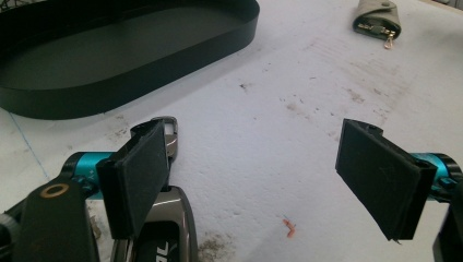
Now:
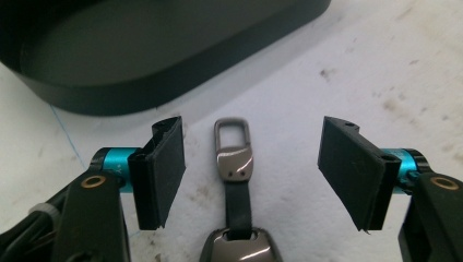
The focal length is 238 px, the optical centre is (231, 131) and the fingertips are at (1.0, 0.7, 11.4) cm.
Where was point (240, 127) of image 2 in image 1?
[171, 123]
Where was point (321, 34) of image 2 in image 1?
[244, 60]
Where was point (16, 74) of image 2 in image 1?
out of view
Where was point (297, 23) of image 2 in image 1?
[224, 51]
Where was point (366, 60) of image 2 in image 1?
[276, 77]
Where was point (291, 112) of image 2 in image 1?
[213, 113]
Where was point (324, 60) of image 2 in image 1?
[244, 77]
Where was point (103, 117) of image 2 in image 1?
[56, 120]
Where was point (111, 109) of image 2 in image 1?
[64, 112]
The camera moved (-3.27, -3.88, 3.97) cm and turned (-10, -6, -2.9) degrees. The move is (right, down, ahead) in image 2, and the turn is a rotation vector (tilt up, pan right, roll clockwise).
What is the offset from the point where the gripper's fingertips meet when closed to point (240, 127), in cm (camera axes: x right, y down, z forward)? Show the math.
Match in image 1: (171, 123)
Lens distortion: small
Corrected for the turn = (171, 123) rotated by (10, 6, 2.9) degrees = (197, 79)
Parallax in y = 79 - 127 = -48 px
Pixels from centre = 79 - 131 = -52 px
Depth = (focal length * move down - pixels from centre * move ahead) / parallax = (238 * (-3.88) - (-52) * 3.97) / (-48) = (-923.44 - (-206.44)) / (-48) = -717 / (-48) = 14.9 cm
Right of the camera = (x - centre x) * depth / focal length = (240 - 231) * 14.9 / 238 = 0.6 cm
Down from the camera = (y - centre y) * depth / focal length = (127 - 131) * 14.9 / 238 = -0.3 cm
Offset = (right, down, depth) - fingertips = (0.6, -0.3, 14.9) - (1.0, 0.7, 11.4) = (-0.4, -1.0, 3.5) cm
Would closing now pinch that exact spot? no
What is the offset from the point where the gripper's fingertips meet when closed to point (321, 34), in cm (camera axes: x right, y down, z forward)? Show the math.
Match in image 1: (244, 60)
Lens distortion: small
Corrected for the turn = (244, 60) rotated by (10, 6, 2.9) degrees = (276, 12)
Parallax in x = 276 - 321 = -45 px
Pixels from centre = 276 - 231 = 45 px
Depth = (focal length * move right - pixels from centre * move ahead) / parallax = (238 * (-3.27) - 45 * 3.97) / (-45) = (-778.26 - 178.65) / (-45) = -956.91 / (-45) = 21.3 cm
Right of the camera = (x - centre x) * depth / focal length = (321 - 231) * 21.3 / 238 = 8.1 cm
Down from the camera = (y - centre y) * depth / focal length = (34 - 131) * 21.3 / 238 = -8.7 cm
Offset = (right, down, depth) - fingertips = (8.1, -8.7, 21.3) - (1.0, 0.7, 11.4) = (7.1, -9.4, 9.9) cm
Would closing now pinch that exact spot? no
